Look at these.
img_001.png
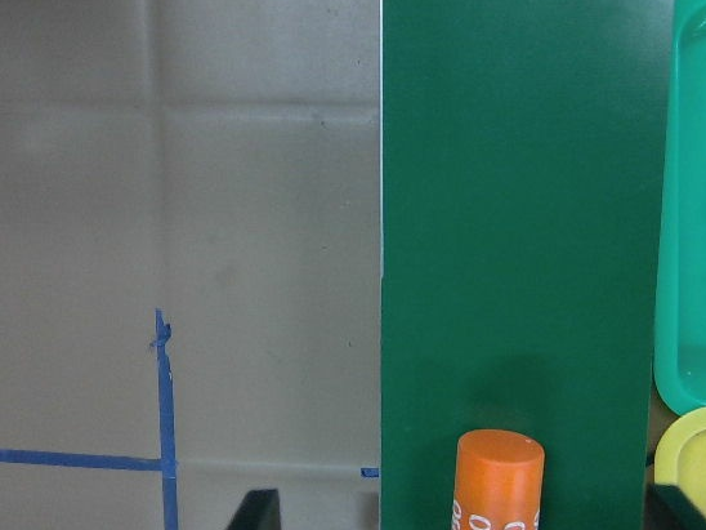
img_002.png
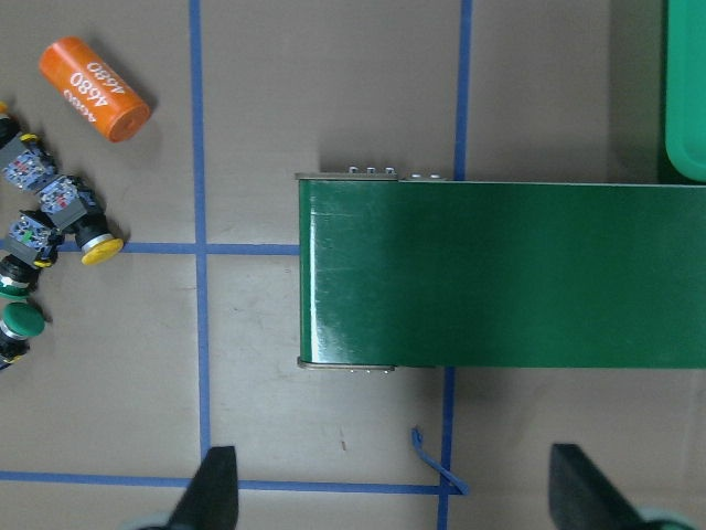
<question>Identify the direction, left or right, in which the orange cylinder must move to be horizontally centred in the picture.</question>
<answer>right</answer>
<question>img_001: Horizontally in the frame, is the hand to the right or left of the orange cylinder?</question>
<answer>left</answer>
